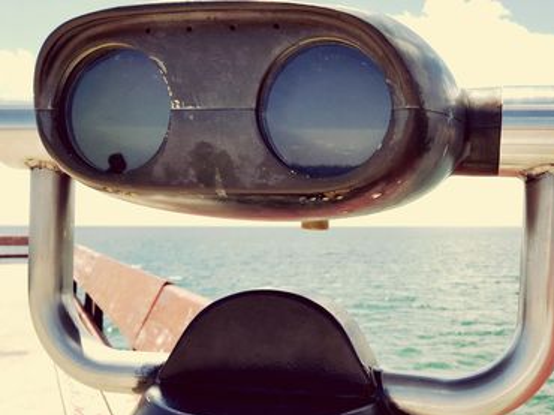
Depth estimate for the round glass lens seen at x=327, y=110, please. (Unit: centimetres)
85.2 cm.
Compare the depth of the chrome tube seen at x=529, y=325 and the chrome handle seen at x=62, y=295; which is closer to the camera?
The chrome tube.
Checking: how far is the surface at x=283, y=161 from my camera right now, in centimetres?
The camera is 85.4 cm from the surface at x=283, y=161.
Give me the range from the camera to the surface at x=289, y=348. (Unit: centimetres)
Maybe 95.9 cm.
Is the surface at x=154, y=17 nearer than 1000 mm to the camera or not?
Yes.
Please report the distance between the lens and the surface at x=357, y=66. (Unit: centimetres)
The depth is 84.8 cm.
